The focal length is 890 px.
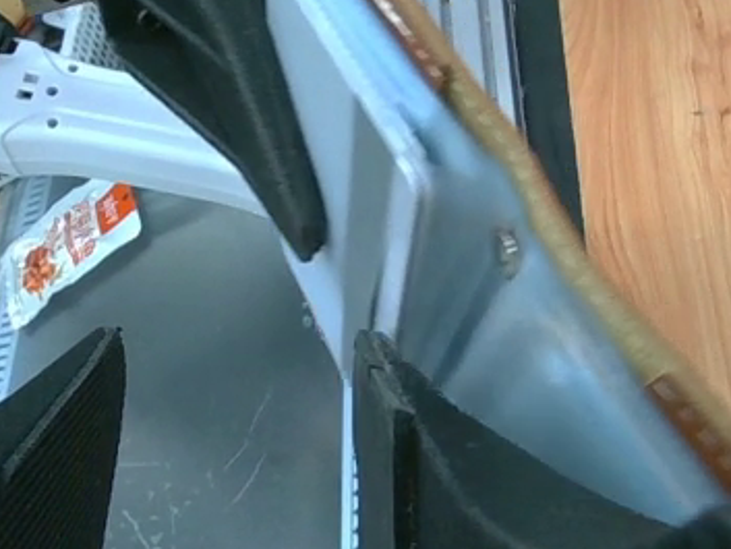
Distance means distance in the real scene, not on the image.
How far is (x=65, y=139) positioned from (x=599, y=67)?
13.48 inches

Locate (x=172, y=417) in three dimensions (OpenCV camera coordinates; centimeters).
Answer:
(-14.1, 10.3, 63.9)

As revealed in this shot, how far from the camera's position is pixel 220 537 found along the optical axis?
57.5cm

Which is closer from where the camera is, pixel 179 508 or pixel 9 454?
pixel 9 454

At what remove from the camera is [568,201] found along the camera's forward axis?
570mm

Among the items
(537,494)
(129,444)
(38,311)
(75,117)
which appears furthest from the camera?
(38,311)

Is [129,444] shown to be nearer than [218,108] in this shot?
No

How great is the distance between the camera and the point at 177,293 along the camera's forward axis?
27.13 inches

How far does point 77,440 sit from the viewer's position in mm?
107

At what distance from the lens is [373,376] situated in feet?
0.397

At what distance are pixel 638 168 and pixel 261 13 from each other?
16.87 inches

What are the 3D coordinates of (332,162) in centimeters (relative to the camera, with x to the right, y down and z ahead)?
(-0.6, -1.9, 15.1)

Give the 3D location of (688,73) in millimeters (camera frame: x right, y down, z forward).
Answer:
(193, -122, 553)

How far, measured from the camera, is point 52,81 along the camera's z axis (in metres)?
0.457

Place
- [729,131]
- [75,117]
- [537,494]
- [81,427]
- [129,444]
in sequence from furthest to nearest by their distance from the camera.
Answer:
[129,444], [729,131], [75,117], [81,427], [537,494]

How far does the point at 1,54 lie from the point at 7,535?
1.433 ft

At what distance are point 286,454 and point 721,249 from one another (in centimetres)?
28.5

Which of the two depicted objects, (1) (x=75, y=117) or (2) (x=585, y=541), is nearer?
(2) (x=585, y=541)

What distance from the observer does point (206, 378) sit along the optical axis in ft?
2.094

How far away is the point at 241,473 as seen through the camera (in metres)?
0.588

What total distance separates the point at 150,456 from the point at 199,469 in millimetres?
49

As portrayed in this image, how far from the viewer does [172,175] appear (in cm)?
46.2

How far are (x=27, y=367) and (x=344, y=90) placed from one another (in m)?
0.676
